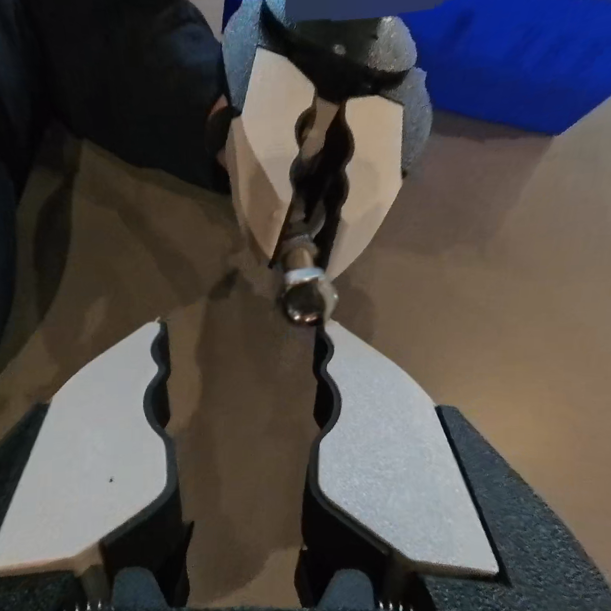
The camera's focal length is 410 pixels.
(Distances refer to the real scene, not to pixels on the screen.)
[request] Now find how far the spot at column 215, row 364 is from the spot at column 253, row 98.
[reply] 144 mm
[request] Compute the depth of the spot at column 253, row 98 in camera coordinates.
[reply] 164 mm
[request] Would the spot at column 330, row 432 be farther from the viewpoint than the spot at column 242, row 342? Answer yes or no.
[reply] No
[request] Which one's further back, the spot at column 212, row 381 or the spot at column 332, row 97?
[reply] The spot at column 212, row 381
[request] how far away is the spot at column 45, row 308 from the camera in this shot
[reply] 230 mm
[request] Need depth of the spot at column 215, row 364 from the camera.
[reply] 245 mm
